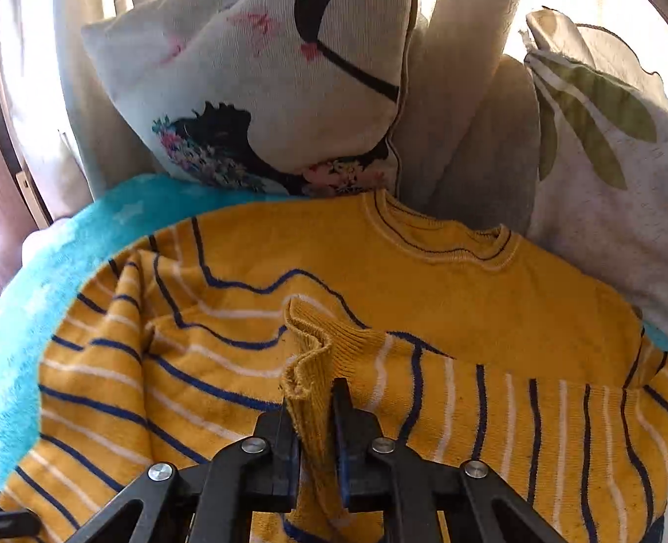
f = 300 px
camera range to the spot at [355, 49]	156 mm.
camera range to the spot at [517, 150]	215 mm.
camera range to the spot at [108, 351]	141 mm.
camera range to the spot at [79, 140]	328 mm.
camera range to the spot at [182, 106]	219 mm.
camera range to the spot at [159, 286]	191 mm.
